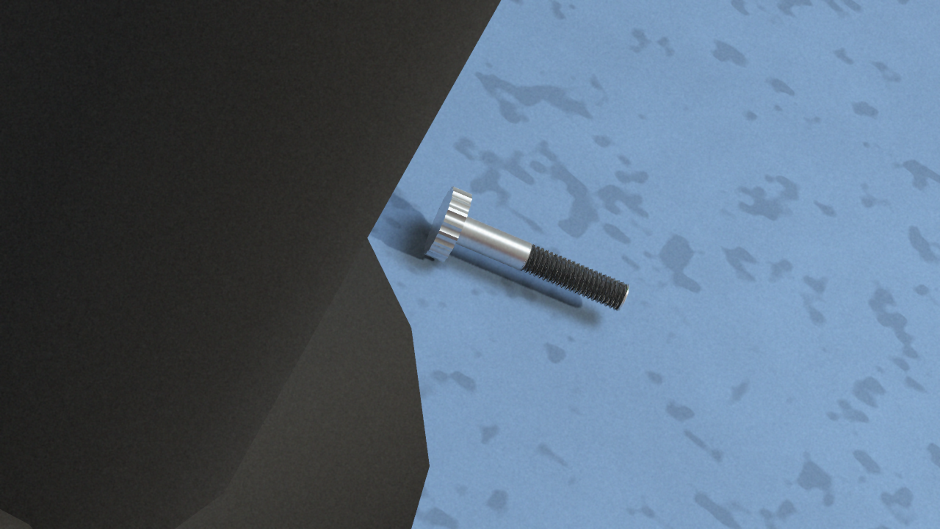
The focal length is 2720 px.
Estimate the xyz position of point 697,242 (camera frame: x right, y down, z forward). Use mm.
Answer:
(47, -5, 568)

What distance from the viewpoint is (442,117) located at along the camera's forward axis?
1.846ft

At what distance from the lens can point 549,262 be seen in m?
0.53

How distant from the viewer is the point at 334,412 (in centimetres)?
30.7

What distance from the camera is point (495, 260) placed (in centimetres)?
53.8

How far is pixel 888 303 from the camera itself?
57.9 centimetres

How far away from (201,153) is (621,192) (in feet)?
1.10

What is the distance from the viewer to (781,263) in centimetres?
57.4

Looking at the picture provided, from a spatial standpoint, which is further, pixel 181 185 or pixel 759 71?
pixel 759 71

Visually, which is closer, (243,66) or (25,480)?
(243,66)

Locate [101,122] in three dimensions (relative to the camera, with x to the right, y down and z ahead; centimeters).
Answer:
(-3.2, -1.2, 23.6)

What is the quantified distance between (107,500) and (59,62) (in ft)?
0.19

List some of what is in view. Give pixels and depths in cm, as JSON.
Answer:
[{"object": "bolt", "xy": [515, 252], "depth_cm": 52.7}]

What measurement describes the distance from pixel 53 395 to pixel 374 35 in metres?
0.05

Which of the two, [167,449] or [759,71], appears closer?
[167,449]

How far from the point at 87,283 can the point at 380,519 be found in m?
0.08

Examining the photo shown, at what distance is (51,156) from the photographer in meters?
0.24

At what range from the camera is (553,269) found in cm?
52.9
